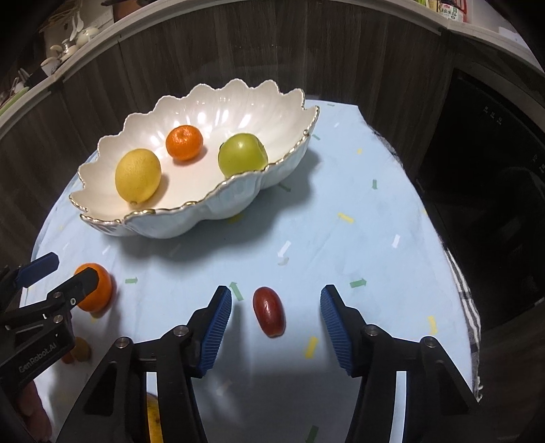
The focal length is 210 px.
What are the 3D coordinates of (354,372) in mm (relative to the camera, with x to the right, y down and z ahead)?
(29, 51, 62)

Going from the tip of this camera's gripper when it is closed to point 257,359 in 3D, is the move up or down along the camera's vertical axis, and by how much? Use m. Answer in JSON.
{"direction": "down", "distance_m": 0.043}

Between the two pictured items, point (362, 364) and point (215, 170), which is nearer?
point (362, 364)

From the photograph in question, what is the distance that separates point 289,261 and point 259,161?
8.9 centimetres

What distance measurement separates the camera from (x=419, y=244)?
0.152 metres

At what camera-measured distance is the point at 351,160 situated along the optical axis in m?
0.219

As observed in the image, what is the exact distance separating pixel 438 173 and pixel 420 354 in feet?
2.261

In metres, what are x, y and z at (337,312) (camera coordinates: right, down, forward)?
(0.029, 0.037, 0.092)

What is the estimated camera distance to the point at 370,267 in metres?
0.148

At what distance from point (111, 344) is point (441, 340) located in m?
0.259

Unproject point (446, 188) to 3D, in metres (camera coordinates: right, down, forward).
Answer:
(0.524, -0.142, 0.479)

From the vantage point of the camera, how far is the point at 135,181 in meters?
0.165

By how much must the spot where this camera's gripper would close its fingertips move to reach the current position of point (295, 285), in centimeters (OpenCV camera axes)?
(1.3, -0.1, 1.7)

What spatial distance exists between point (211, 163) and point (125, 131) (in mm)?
160

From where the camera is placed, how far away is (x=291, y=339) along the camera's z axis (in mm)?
125

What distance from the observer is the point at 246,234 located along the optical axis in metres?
0.174

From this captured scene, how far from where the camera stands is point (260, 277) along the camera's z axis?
0.499ft

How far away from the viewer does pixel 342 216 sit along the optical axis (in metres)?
0.177

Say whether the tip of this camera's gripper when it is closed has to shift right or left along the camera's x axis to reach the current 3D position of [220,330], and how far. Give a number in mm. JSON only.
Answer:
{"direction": "left", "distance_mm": 29}

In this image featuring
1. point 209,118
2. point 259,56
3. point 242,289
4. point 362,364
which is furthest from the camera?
point 259,56

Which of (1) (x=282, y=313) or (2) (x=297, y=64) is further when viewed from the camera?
(2) (x=297, y=64)

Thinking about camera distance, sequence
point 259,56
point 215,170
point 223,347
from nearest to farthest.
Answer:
point 223,347 < point 215,170 < point 259,56

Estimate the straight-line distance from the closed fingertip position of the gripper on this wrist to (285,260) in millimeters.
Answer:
35

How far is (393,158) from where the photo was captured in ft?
0.702

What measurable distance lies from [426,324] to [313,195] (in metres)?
0.150

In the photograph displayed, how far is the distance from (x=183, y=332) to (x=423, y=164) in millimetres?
805

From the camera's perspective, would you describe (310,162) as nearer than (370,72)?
Yes
